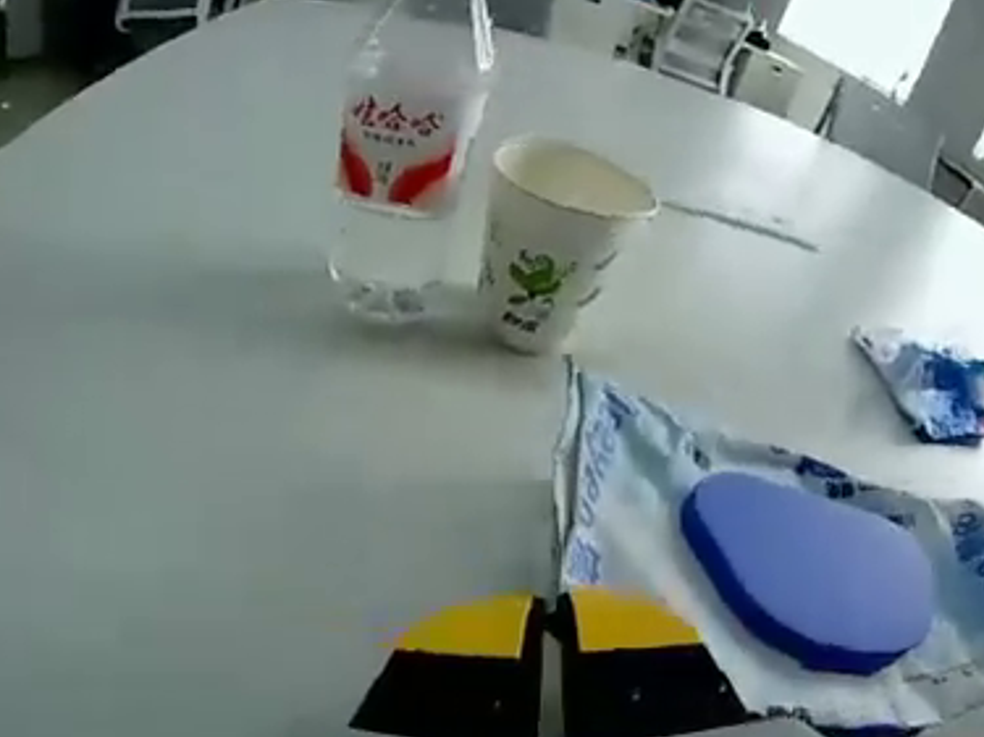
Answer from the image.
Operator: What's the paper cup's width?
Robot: Roughly 59 millimeters.
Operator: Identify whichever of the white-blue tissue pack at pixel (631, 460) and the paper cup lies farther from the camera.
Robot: The paper cup.
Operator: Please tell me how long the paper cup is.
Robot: Roughly 88 millimeters.
